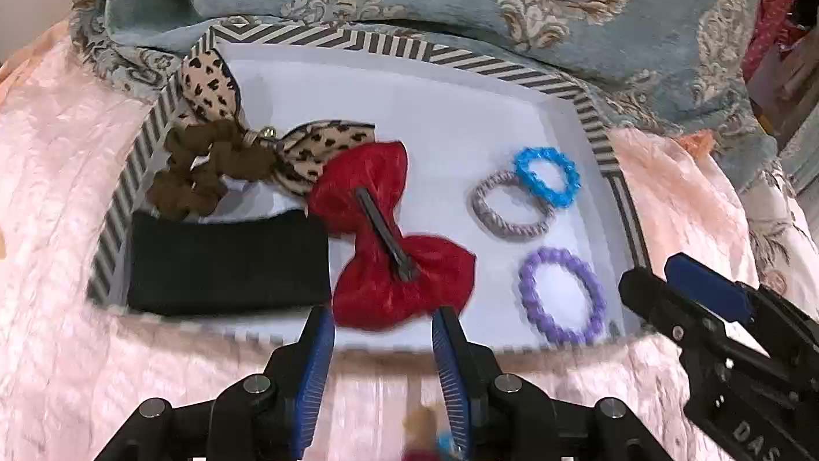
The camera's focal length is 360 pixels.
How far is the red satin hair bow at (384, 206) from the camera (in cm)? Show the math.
Actual span ≈ 9.7 cm
Opposite edges: (370, 143), (411, 317)
Apparent span = √((411 − 370)² + (317 − 143)²) = 179 px
Distance from the camera = focal length × actual span ÷ apparent span = 360 × 9.7 ÷ 179 = 19.5 cm
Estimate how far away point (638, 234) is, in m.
0.206
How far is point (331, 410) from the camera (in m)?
0.153
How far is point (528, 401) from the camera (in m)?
0.069
